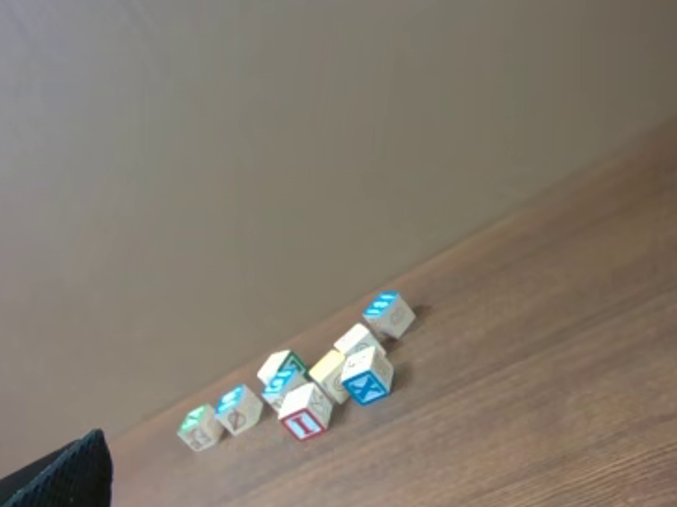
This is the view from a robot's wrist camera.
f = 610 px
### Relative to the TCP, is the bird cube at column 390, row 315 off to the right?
No.

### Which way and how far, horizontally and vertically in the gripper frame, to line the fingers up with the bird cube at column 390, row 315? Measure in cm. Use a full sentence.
The in-plane displacement from the gripper axis to the bird cube at column 390, row 315 amounts to 1.4 centimetres left and 21.0 centimetres down.

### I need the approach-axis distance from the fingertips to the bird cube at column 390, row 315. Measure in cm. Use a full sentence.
The axial distance from the jaws to the bird cube at column 390, row 315 is 39.8 centimetres.

